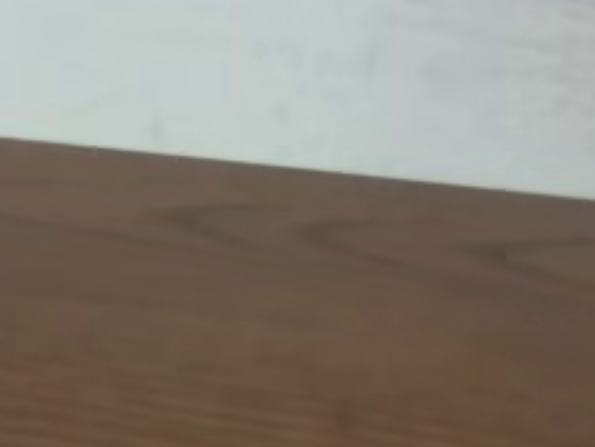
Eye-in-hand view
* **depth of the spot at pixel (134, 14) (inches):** 22.3
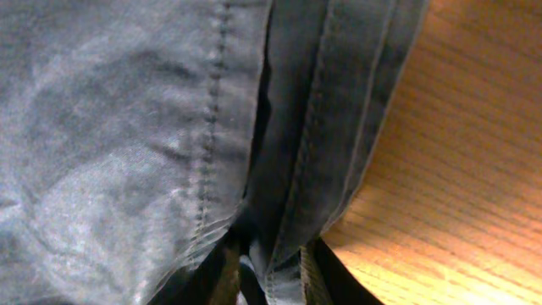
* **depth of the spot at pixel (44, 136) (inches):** 3.6
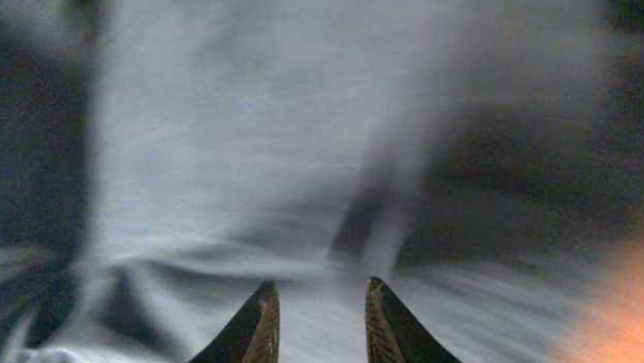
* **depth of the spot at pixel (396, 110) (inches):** 5.4
